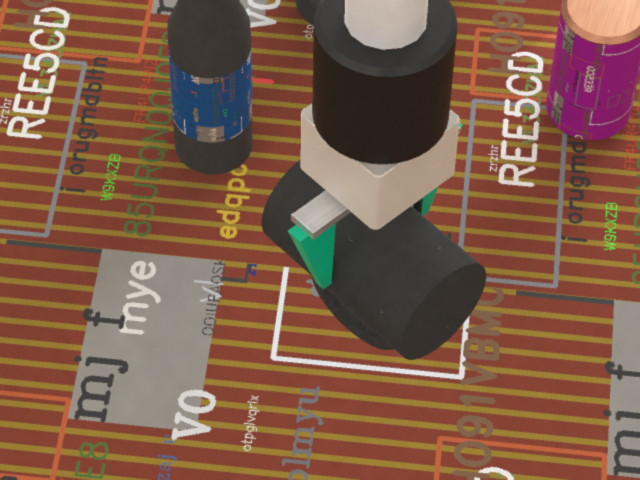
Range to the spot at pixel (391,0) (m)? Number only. 1.03
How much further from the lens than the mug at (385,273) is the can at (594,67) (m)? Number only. 0.46
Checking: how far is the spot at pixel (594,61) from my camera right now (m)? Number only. 1.63
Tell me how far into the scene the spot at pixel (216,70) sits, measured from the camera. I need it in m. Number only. 1.59
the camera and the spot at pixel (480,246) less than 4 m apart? yes
